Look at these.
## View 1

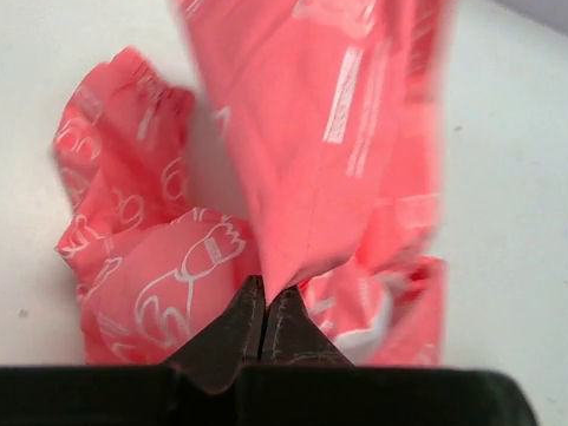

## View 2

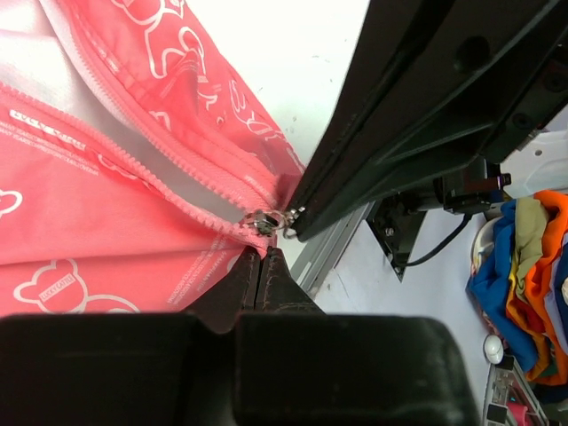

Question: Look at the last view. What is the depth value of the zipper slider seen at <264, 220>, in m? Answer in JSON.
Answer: {"estimate_m": 0.134}

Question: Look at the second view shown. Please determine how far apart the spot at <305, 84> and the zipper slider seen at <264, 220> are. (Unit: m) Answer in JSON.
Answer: {"estimate_m": 0.327}

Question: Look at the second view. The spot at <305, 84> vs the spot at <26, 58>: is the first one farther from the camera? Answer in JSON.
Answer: {"estimate": true}

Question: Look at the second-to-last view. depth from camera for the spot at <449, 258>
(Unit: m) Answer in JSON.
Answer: {"estimate_m": 0.557}

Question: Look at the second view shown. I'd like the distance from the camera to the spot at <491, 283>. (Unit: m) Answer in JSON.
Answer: {"estimate_m": 0.647}

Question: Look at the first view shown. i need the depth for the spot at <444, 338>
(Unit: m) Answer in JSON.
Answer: {"estimate_m": 0.531}

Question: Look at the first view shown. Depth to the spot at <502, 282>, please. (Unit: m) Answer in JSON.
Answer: {"estimate_m": 0.585}

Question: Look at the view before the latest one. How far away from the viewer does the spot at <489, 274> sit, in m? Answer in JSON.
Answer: {"estimate_m": 0.578}

